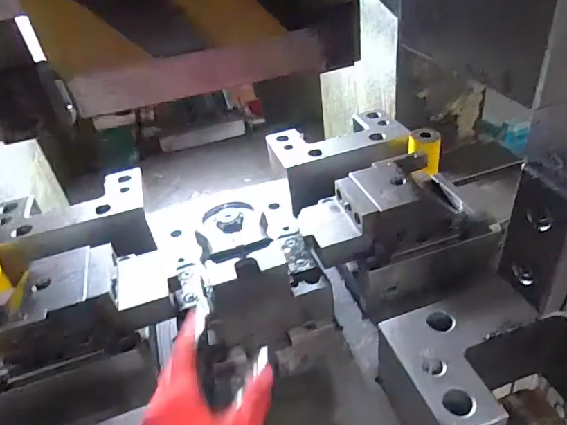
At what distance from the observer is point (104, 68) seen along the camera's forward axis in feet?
1.073

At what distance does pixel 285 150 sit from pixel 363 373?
40.2cm

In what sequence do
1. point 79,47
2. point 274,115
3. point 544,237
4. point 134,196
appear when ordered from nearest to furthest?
point 544,237 → point 79,47 → point 134,196 → point 274,115

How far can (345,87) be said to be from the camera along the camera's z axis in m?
1.234

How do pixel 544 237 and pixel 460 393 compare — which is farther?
pixel 460 393

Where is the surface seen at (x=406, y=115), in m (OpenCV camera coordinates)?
(0.280, -0.220, 0.994)

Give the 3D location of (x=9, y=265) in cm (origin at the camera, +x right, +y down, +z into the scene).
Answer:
(-38.5, 7.4, 63.3)

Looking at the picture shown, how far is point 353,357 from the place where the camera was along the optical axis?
21.59 inches

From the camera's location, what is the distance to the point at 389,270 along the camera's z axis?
572mm

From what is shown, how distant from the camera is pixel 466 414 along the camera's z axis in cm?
38.0

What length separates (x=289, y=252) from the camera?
61.2 centimetres

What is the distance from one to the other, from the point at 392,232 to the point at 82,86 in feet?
1.243

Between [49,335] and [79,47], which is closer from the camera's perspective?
[79,47]

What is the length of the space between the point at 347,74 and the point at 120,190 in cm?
73.1

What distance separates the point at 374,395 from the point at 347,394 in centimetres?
3.1

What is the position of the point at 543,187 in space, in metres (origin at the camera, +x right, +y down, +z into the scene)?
(0.159, -0.015, 0.266)

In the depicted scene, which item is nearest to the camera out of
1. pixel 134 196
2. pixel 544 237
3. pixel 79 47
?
pixel 544 237

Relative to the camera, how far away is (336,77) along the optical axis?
127.3 cm

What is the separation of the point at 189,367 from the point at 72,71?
223 mm

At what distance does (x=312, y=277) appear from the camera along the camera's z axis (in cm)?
58.9

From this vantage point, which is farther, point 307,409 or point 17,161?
point 17,161

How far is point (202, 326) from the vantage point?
339mm

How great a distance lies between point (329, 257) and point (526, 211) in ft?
0.988
